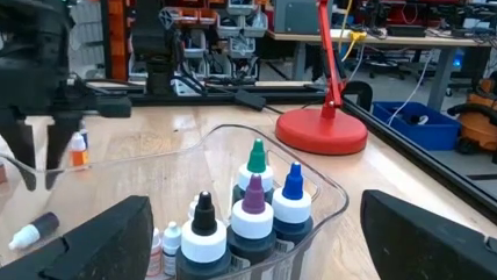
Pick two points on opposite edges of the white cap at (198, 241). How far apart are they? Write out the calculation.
Actual size: about 2.6 cm
Edge pixels: (181, 241), (225, 241)
Size in pixels = 225 - 181 = 44 px
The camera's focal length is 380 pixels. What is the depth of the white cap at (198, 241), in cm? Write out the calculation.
Depth = focal length * actual size / size in pixels = 380 * 2.6 / 44 = 22.5 cm
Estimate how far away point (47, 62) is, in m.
0.33
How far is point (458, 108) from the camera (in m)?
2.67
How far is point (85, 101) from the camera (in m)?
0.37
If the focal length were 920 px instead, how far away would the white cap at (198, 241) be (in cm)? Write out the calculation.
Depth = focal length * actual size / size in pixels = 920 * 2.6 / 44 = 54.4 cm
